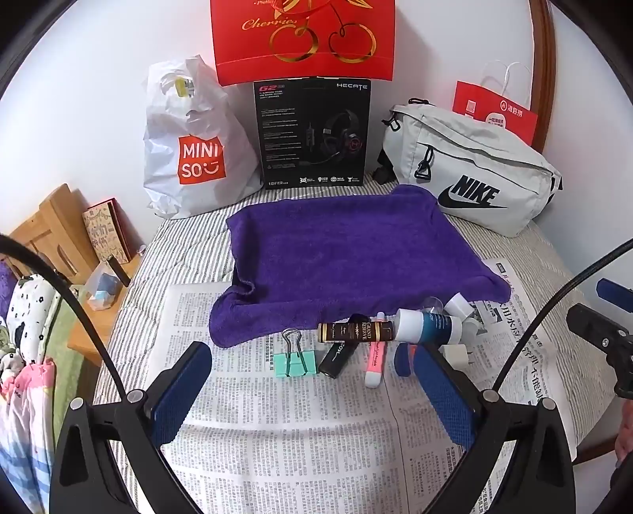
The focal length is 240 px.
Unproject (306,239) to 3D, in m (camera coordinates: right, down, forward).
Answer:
(-0.010, -0.055, 0.371)

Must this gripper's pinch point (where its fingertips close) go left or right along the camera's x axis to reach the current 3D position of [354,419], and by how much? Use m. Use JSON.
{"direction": "right", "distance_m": 0.039}

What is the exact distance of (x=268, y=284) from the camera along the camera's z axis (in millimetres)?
313

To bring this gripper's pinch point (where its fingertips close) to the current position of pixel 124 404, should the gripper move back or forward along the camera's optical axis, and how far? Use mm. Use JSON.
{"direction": "back", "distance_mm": 76}

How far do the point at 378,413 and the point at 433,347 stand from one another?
0.467 ft

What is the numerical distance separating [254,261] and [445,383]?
0.298 metres

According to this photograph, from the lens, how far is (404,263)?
333 mm

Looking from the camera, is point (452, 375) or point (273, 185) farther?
point (273, 185)

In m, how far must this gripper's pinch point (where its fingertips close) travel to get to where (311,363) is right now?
0.120

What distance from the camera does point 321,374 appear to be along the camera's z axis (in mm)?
238

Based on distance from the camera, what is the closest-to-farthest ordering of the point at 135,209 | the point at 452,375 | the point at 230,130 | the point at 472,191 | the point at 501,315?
the point at 452,375 < the point at 501,315 < the point at 230,130 < the point at 472,191 < the point at 135,209

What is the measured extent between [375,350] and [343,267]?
130 millimetres

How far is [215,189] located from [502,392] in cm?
53.3

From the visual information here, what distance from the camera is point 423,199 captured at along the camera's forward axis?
394 mm

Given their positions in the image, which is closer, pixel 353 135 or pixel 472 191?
pixel 472 191

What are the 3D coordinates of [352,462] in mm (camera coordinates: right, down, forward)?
(35, 168, 168)

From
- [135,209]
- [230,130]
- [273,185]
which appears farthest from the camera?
[135,209]

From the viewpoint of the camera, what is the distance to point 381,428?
0.189m

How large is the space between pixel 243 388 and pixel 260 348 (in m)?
0.050

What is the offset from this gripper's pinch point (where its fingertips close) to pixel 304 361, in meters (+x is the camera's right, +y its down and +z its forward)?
(-0.008, 0.053, 0.104)

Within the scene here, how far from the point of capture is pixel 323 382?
231 millimetres

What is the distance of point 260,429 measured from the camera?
19.5 cm

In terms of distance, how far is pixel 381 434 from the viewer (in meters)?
0.185

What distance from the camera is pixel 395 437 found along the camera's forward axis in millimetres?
181

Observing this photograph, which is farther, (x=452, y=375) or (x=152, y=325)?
(x=152, y=325)

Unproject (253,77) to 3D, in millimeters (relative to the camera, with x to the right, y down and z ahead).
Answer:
(-103, -342, 308)

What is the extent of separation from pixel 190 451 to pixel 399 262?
0.353 m
